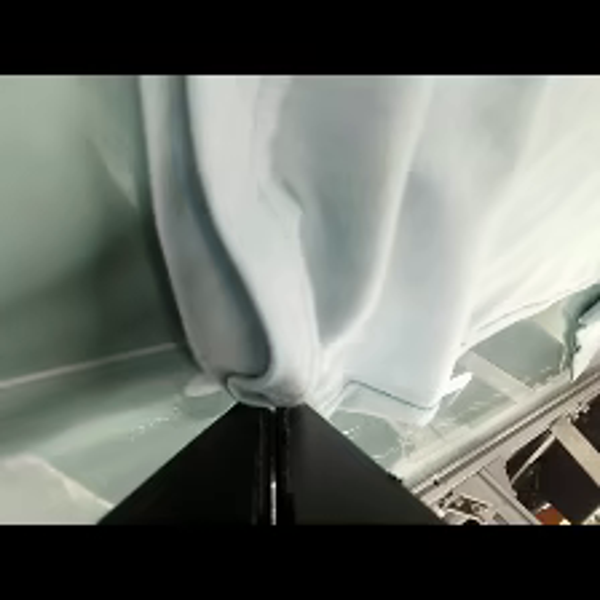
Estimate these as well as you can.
### What's the distance to the spot at pixel 121,154 from the camera position, in m? Leave out the unit.
0.102

### Estimate, in the real 3D scene, the distance from the spot at pixel 52,129 to the spot at pixel 33,317. Measure in m. Leave out the unit.
0.035

### Compare the spot at pixel 154,306 with the spot at pixel 95,151: which one is closer to the camera?
spot at pixel 95,151

### What's the camera-distance offset of the spot at pixel 162,352 beyond the spot at pixel 87,135, in m? Leave out the unit.
0.041

### Work out how far the spot at pixel 33,317 is from the camera's viewpoint. Measure in m. Leave out the unit.
0.112

